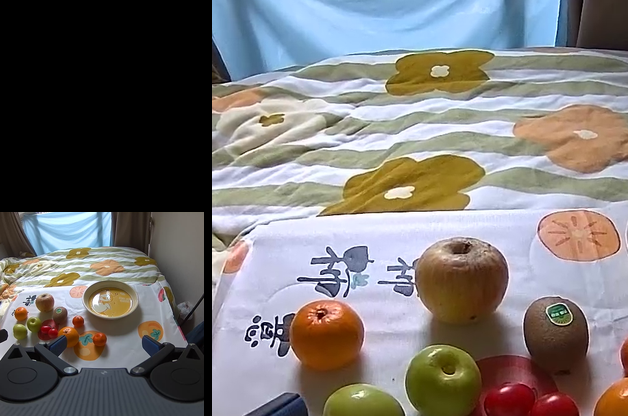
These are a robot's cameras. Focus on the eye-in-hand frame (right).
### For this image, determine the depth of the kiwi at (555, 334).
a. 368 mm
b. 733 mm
a

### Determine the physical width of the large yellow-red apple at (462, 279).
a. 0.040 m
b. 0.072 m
b

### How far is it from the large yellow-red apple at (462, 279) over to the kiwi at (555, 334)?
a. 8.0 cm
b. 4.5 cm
a

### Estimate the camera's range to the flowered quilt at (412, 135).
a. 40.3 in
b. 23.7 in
a

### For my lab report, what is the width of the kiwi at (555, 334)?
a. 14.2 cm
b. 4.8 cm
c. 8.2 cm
b

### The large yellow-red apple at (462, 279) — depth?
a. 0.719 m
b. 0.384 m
b

